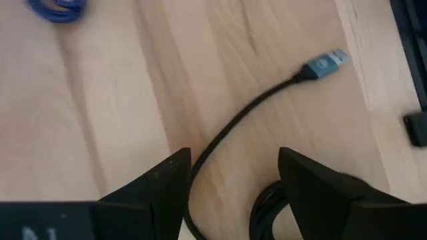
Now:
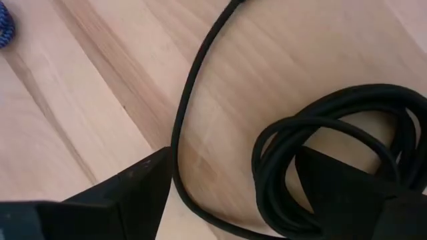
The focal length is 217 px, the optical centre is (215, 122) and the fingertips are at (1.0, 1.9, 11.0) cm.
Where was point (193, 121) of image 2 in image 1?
[221, 159]
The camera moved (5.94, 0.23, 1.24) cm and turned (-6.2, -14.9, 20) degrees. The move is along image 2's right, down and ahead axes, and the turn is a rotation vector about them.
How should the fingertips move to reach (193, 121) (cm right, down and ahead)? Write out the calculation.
In image 1: (221, 159)
Lens distortion: small
With the camera's turn undone = (221, 159) rotated by (6.2, 14.9, -20) degrees = (287, 122)
Parallax in x = 287 - 193 = 94 px
Pixels from centre = 287 - 215 = 72 px
Depth = (focal length * move right - pixels from centre * move ahead) / parallax = (217 * 5.94 - 72 * 1.24) / 94 = (1288.98 - 89.28) / 94 = 1199.7 / 94 = 12.8 cm
Right of the camera = (x - centre x) * depth / focal length = (193 - 215) * 12.8 / 217 = -1.3 cm
Down from the camera = (y - centre y) * depth / focal length = (121 - 122) * 12.8 / 217 = -0.1 cm
Offset = (right, down, depth) - fingertips = (-1.3, -0.1, 12.8) - (1.0, 1.9, 11.0) = (-2.3, -2.0, 1.8) cm
Between the fingers? no
